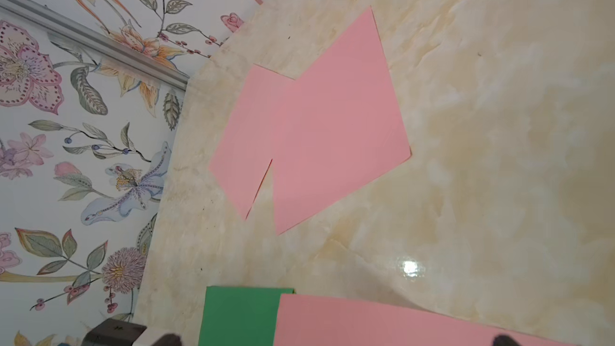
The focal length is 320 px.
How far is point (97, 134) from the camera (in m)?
0.699
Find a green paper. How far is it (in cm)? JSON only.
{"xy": [240, 309], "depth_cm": 37.5}
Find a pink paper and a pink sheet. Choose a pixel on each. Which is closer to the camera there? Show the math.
Pink paper: at (338, 130), depth ≈ 33.8 cm
Pink sheet: at (240, 160), depth ≈ 48.6 cm
Comparison: 33.8 < 48.6
Answer: pink paper
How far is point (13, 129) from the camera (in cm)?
60.6
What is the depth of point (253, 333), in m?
0.347
